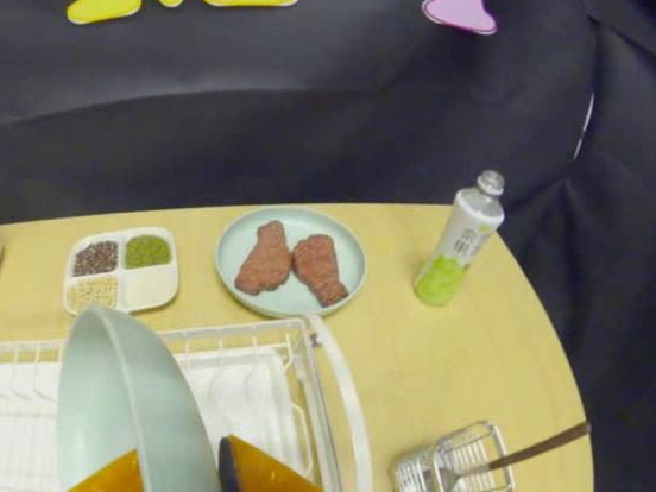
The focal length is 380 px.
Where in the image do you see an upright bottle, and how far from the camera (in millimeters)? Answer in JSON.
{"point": [459, 238], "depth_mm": 444}
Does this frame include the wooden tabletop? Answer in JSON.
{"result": true}
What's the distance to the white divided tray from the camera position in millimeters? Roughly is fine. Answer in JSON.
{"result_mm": 471}
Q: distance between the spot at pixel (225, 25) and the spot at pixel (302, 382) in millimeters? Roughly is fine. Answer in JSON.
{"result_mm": 589}
